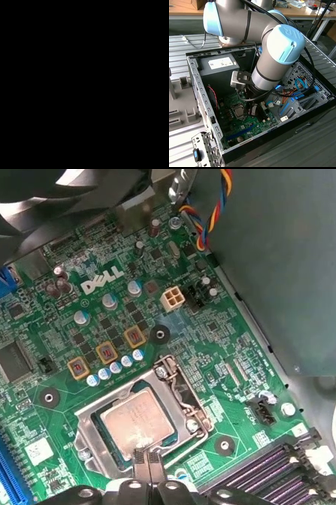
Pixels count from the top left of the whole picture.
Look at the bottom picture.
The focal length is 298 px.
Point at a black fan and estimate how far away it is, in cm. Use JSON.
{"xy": [3, 203], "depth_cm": 9.5}
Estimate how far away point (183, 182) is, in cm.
17.6
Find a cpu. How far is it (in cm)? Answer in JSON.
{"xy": [137, 421], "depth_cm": 16.6}
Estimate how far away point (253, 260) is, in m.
0.157
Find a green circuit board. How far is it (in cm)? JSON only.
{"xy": [25, 391], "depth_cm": 17.3}
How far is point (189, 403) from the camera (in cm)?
17.4
